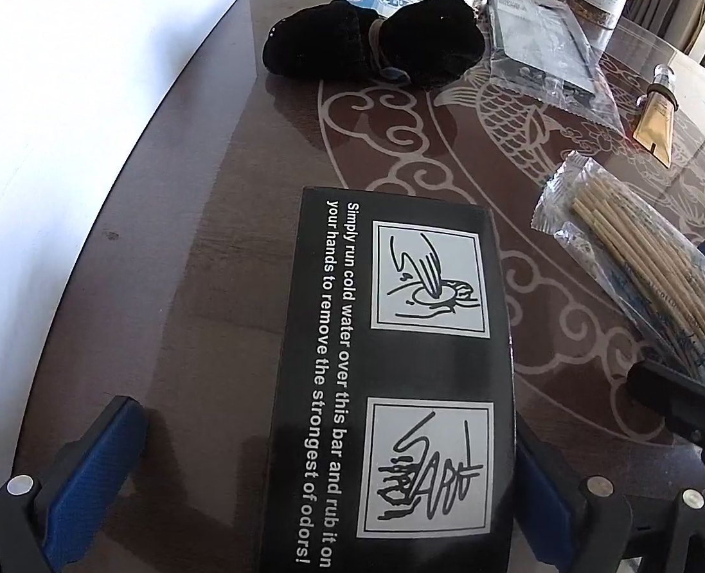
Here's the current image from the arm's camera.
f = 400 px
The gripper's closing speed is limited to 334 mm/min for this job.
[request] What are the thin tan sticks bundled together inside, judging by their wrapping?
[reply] They are inside a clear plastic packet.
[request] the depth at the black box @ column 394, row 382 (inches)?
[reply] 3.5 inches
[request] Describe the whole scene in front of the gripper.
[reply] A gripper with blue pads is around a black printed box above a glossy dark brown table decorated with a fish and swirling patterns. Nearby are a clear packet of thin sticks, a gold-coloured tube, a fuzzy black item and another clear plastic bag.
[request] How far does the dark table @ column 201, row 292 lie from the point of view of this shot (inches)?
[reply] 5.1 inches
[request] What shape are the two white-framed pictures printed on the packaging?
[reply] Roughly square
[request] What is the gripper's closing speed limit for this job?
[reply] 334 mm/min
